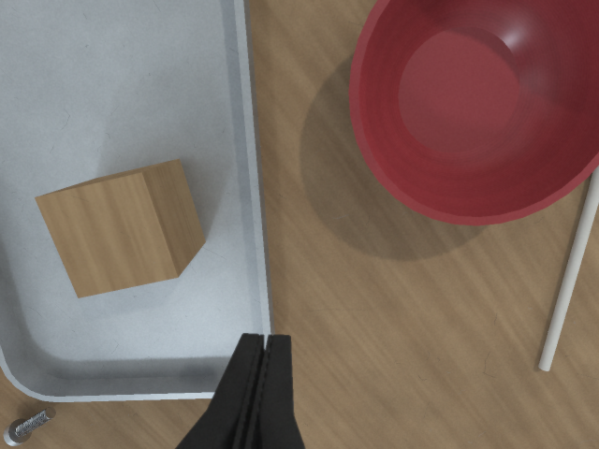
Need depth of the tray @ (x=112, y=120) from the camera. It's 14.6 centimeters away.
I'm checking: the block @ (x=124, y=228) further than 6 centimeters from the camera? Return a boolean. true
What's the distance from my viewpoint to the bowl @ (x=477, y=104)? Around 14.1 centimeters.
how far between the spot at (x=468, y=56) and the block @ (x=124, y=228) The distance is about 13.2 centimeters.
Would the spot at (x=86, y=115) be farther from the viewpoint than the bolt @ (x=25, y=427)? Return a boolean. false
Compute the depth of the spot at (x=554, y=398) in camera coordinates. Depth: 18.1 centimeters.
